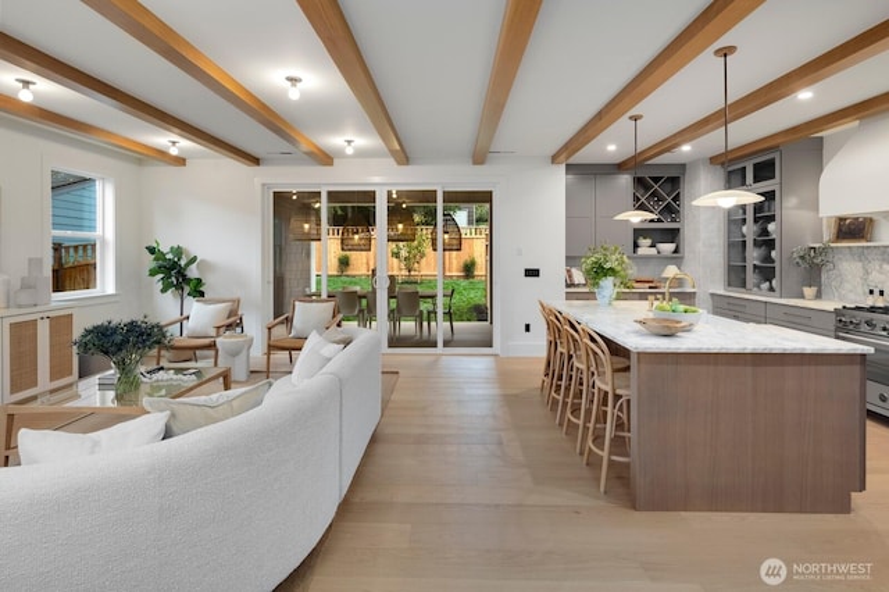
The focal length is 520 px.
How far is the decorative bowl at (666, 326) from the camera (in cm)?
280.7
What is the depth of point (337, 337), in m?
3.805
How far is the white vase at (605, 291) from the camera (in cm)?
468.8
